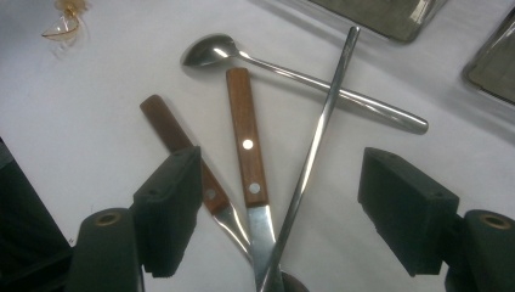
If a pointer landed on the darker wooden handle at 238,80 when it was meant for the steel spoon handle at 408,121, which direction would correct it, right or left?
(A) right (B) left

(A) right

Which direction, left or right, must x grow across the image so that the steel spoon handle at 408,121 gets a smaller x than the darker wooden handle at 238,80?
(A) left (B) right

(A) left

